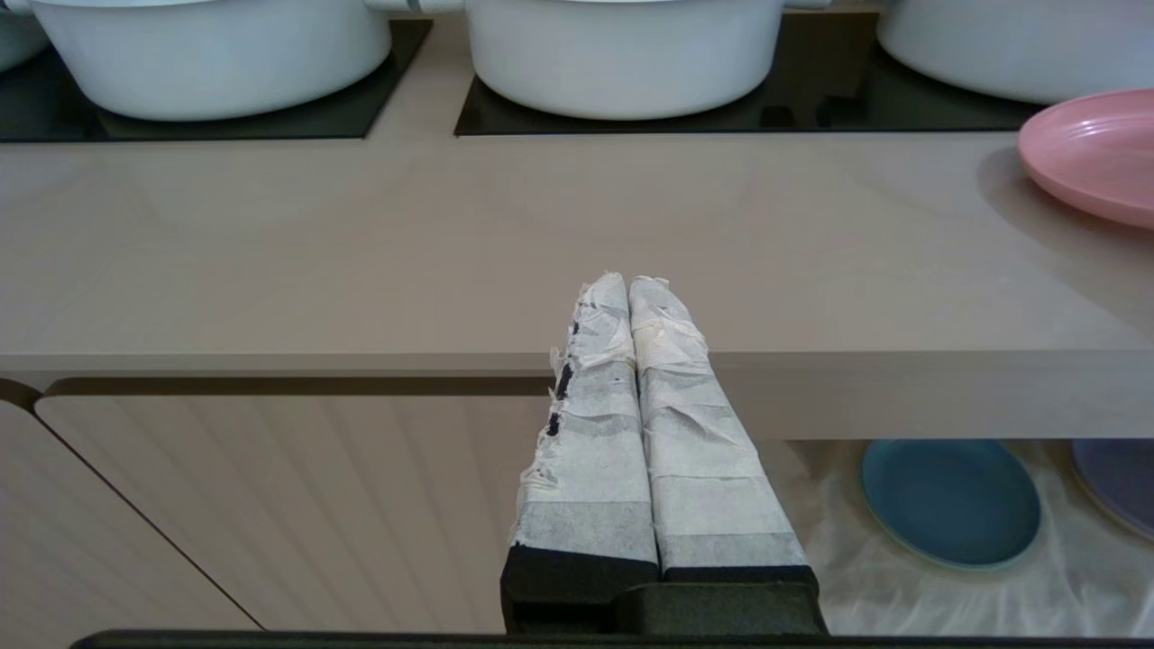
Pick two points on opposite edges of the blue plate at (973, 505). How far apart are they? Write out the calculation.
Real size ≈ 19.2 cm
Edges: (868, 505), (1040, 505)
Size in pixels = 1040 − 868 = 172 px
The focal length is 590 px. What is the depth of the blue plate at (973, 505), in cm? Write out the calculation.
Distance from the camera = focal length × real size / size in pixels = 590 × 19.2 / 172 = 65.9 cm
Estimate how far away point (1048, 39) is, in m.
0.51
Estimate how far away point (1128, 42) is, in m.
0.49
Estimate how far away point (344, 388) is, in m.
0.35
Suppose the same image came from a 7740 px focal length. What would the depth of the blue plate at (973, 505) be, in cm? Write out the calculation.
Distance from the camera = focal length × real size / size in pixels = 7740 × 19.2 / 172 = 864.0 cm
